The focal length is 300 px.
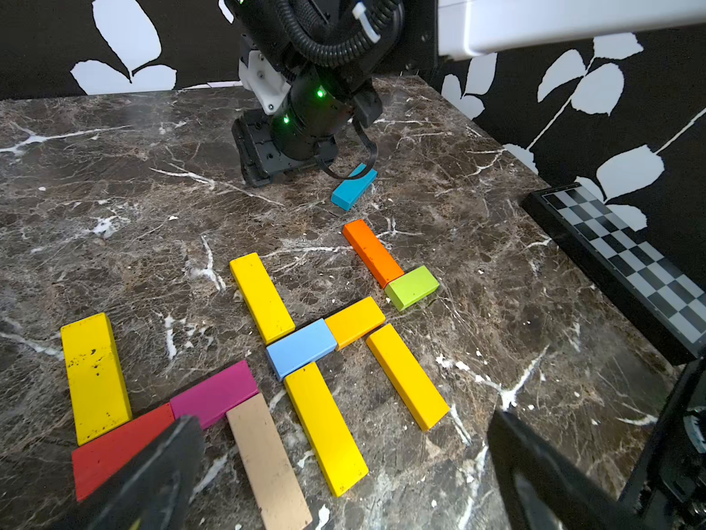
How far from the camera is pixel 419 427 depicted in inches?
10.89

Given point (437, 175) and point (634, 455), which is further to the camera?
point (437, 175)

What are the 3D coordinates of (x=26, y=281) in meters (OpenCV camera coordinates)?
(-0.290, 0.013, 0.251)

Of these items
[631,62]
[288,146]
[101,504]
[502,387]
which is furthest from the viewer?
[631,62]

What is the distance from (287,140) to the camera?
0.296m

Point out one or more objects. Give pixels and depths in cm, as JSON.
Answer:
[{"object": "green bar", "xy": [411, 287], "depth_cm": 34.5}, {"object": "orange bar", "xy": [371, 253], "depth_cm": 35.9}]

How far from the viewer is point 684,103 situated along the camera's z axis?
48.4cm

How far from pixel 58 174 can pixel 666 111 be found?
87.5cm

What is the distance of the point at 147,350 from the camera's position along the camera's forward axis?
0.817 feet

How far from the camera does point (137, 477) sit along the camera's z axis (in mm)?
68

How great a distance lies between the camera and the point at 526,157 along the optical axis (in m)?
0.686

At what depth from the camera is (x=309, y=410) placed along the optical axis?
246 millimetres

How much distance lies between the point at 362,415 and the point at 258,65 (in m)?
0.341

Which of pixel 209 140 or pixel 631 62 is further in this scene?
pixel 631 62

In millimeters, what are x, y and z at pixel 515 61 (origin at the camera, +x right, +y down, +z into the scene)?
(347, -409, 642)

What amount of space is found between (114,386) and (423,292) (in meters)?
0.295

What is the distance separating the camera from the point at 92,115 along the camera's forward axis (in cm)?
38.3

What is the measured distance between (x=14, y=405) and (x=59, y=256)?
127 millimetres
